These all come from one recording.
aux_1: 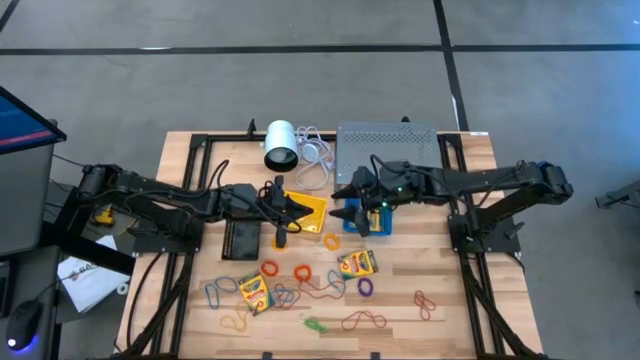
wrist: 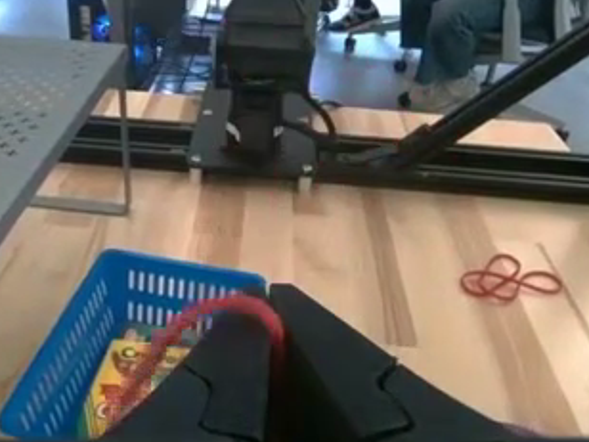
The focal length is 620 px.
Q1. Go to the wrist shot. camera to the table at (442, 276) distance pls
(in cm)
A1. In camera coordinates, the table at (442, 276) has a depth of 52.7 cm.

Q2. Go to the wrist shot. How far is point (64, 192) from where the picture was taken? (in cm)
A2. Point (64, 192) appears at a camera distance of 56.6 cm.

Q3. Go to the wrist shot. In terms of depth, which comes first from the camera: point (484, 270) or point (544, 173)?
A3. Of the two, point (484, 270) and point (544, 173), the one nearest the camera is point (484, 270).

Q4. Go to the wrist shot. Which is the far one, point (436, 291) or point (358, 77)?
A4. Of point (436, 291) and point (358, 77), the camera is farther from point (358, 77).

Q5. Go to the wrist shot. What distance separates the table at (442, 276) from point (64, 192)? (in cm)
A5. The segment joining the table at (442, 276) and point (64, 192) has a length of 34.8 cm.

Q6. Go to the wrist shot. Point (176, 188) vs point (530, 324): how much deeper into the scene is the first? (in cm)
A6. Along the optical axis, point (176, 188) lies beyond point (530, 324) by 10.4 cm.

